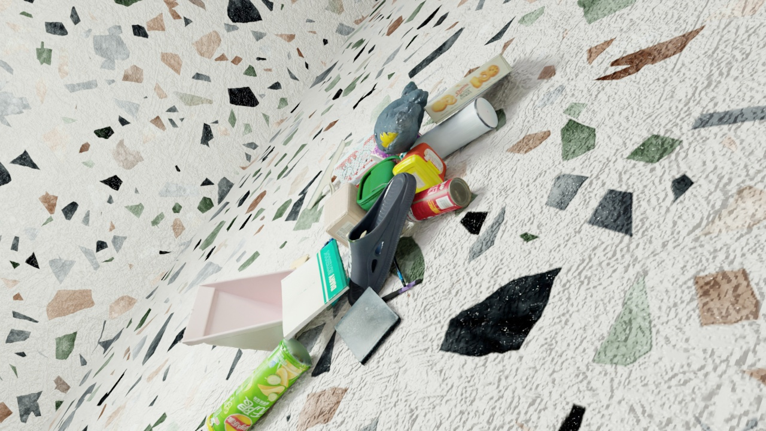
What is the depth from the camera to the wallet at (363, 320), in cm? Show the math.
Edge pixels: (386, 303), (348, 348)
Real size across the line of sight: about 9.8 cm
Size in pixels = sqrt((386 - 348)^2 + (348 - 303)^2) = 59 px
Focal length: about 550 px
Depth = focal length * real size / size in pixels = 550 * 9.8 / 59 = 91.4 cm
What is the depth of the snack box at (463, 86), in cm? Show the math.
Edge pixels: (429, 117), (507, 62)
Real size across the line of sight: about 19.9 cm
Size in pixels = sqrt((507 - 429)^2 + (117 - 62)^2) = 95 px
Depth = focal length * real size / size in pixels = 550 * 19.9 / 95 = 115.2 cm
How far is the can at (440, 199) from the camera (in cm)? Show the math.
Edge pixels: (408, 213), (472, 194)
Real size across the line of sight: about 12.2 cm
Size in pixels = sqrt((472 - 408)^2 + (213 - 194)^2) = 67 px
Depth = focal length * real size / size in pixels = 550 * 12.2 / 67 = 100.1 cm
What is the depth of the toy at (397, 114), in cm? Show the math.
Edge pixels: (422, 89), (382, 151)
Real size across the line of sight: about 15.2 cm
Size in pixels = sqrt((422 - 382)^2 + (151 - 89)^2) = 74 px
Depth = focal length * real size / size in pixels = 550 * 15.2 / 74 = 113.0 cm
